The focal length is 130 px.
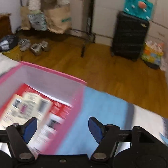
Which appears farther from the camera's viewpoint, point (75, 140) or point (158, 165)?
point (75, 140)

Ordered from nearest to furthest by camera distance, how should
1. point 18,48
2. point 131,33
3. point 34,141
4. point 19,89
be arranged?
point 34,141 → point 19,89 → point 18,48 → point 131,33

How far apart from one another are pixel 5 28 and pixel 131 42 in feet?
4.281

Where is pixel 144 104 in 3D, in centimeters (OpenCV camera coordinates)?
(53.5, 16.7, 100.5)

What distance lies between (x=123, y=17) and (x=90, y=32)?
47.7cm

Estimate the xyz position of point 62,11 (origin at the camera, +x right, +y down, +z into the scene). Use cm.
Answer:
(-21.5, -82.9, 125.3)

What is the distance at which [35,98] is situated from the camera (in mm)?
347

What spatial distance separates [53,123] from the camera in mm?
313

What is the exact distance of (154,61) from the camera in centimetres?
142.5

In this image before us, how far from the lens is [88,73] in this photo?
1.190 metres

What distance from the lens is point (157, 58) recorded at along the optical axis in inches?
54.65

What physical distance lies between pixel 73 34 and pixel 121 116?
152.0 cm

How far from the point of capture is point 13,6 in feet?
3.965

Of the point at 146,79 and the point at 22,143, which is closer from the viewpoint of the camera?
the point at 22,143

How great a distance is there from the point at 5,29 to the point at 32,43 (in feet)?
1.663

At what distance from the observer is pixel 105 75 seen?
1194mm

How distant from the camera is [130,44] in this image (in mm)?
1302

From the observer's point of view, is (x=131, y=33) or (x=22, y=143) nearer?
(x=22, y=143)

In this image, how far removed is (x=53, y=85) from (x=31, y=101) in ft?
0.268

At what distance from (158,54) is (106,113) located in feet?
4.558

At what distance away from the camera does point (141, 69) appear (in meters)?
1.354

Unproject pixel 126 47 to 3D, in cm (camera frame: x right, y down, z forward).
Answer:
(49.4, -41.7, 134.1)

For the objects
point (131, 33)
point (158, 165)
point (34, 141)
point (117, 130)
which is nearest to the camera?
point (158, 165)
